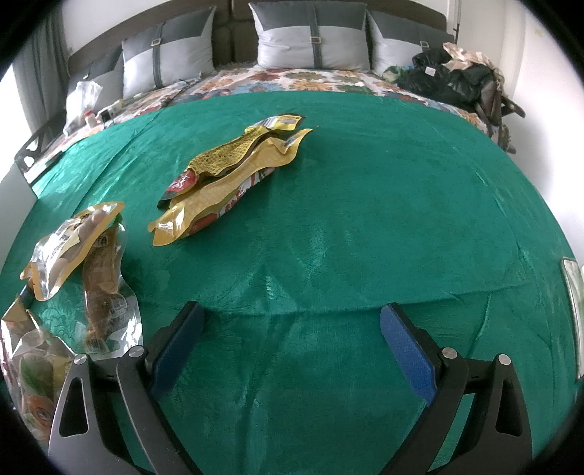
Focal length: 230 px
Q: The surface at (411, 201) and the surface at (166, 349): which of them is farther from the lens?
A: the surface at (411, 201)
Q: nearer the camera? the surface at (275, 386) or the surface at (379, 146)
A: the surface at (275, 386)
Q: Estimate how far the surface at (166, 349) lies from the surface at (411, 266) in the physical scene. In centimeters, please.
A: 13.9 centimeters
Q: Of the two, the surface at (231, 54) and the surface at (411, 266), which one is farther back?
A: the surface at (231, 54)
Q: Along the viewing direction, how far away is the surface at (128, 311) in centimeters?
A: 9.7 centimeters
